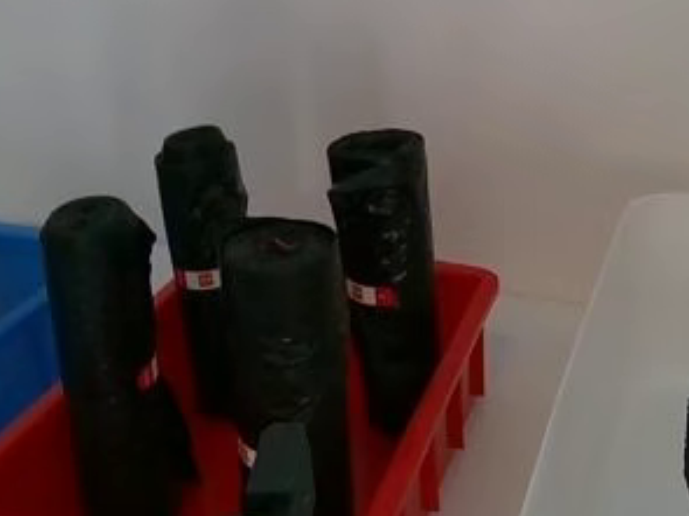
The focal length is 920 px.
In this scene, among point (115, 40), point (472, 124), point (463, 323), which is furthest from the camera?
point (115, 40)

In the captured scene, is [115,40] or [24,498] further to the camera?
[115,40]

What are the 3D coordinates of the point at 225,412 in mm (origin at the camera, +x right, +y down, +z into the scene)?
(-62, 82, 524)

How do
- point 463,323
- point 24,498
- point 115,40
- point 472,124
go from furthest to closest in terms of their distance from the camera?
point 115,40, point 472,124, point 463,323, point 24,498

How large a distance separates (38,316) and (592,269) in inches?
13.05

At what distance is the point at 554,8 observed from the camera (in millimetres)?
519

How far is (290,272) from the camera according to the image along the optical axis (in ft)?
1.128

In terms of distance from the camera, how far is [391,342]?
1.539 ft

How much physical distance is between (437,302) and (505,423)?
8.0 centimetres

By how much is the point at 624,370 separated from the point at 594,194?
124 mm

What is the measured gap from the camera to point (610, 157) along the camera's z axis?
54.9 centimetres

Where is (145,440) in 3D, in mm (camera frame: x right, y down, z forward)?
(-84, 77, 424)

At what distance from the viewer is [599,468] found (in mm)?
439

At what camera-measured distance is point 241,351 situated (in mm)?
361

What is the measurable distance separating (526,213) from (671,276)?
0.410 ft

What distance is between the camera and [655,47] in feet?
1.658

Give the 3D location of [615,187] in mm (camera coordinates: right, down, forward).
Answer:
(169, -43, 558)

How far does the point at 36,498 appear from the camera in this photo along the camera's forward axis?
42.9cm

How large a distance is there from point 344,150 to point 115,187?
0.329 metres

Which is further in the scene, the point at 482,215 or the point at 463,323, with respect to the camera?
the point at 482,215

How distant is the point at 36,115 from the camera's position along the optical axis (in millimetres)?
716

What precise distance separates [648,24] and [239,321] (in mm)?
300

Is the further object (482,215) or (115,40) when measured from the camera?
(115,40)
